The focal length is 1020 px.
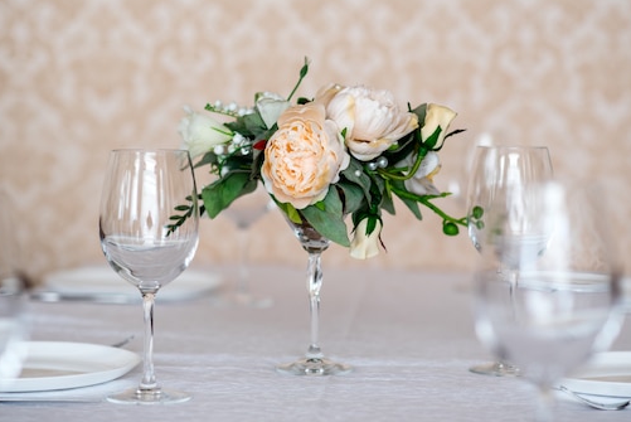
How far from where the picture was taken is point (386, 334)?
1.49 m

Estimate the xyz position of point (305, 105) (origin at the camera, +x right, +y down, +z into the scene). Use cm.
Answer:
(-1, -12, 117)

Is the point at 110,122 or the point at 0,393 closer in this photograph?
the point at 0,393

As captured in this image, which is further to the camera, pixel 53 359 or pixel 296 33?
pixel 296 33

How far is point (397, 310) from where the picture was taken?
1.76 meters

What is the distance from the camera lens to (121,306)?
1709mm

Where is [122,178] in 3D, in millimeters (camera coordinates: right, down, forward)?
(-196, -33, 1038)

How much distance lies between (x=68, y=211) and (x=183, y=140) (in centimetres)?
190

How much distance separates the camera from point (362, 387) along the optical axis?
112 cm

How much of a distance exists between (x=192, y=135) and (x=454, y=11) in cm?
177

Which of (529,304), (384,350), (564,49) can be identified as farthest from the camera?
(564,49)

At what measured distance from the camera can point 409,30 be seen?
2.87 meters

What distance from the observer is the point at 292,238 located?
297 cm

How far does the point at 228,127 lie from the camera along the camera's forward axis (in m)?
1.25

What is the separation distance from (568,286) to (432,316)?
0.95m

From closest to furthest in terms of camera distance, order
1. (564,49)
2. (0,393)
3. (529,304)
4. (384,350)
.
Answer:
(529,304) < (0,393) < (384,350) < (564,49)

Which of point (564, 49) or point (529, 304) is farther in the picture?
point (564, 49)

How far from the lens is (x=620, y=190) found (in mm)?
2850

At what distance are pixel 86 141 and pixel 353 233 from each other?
194 centimetres

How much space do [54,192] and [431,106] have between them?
206 cm

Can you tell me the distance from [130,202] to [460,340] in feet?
1.96

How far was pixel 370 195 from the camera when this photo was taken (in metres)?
1.22

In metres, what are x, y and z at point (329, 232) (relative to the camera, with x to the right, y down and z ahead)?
(0.02, 0.02, 1.17)
